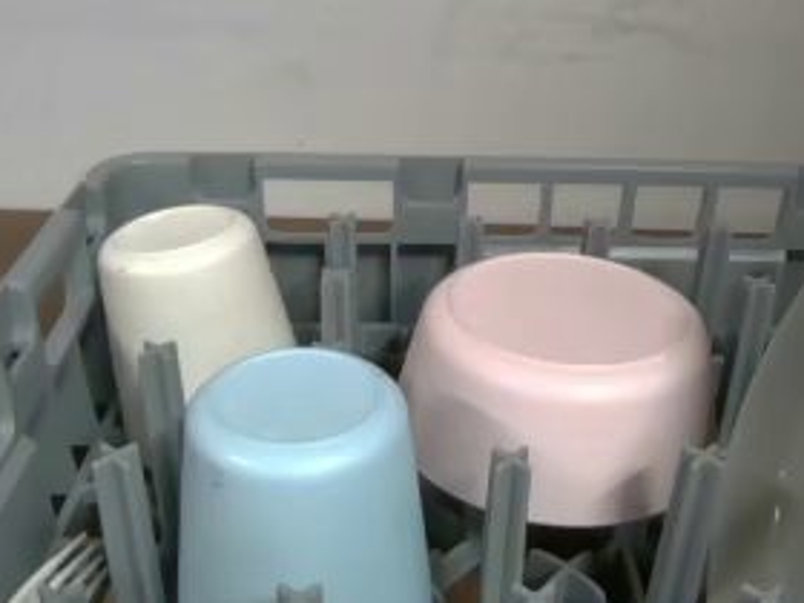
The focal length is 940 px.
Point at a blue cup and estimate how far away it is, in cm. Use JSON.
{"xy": [297, 478], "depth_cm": 22.0}
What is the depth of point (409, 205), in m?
0.441
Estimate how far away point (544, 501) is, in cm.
29.5
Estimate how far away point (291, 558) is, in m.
0.229
